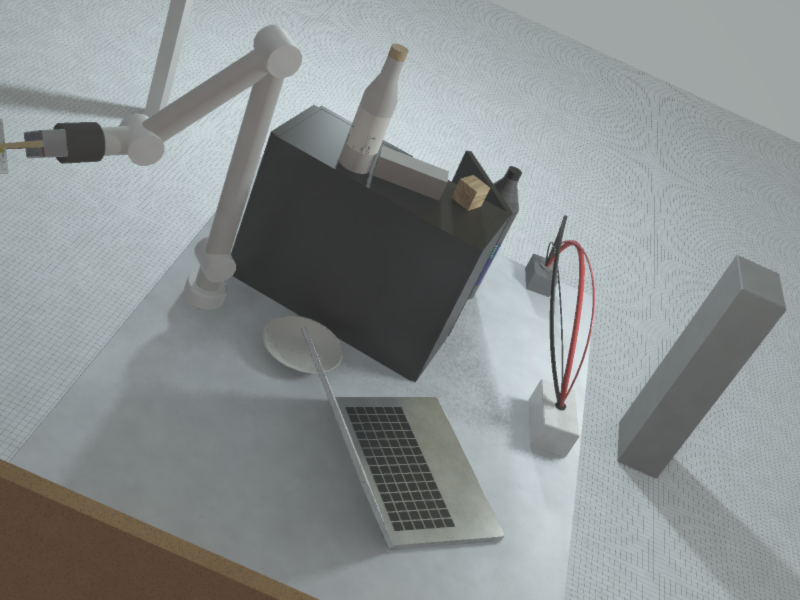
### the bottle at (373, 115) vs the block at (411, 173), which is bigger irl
bottle

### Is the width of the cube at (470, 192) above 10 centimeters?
No.

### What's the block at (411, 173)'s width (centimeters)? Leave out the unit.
5

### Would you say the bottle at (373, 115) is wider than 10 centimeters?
No.

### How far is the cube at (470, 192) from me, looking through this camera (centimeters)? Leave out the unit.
175

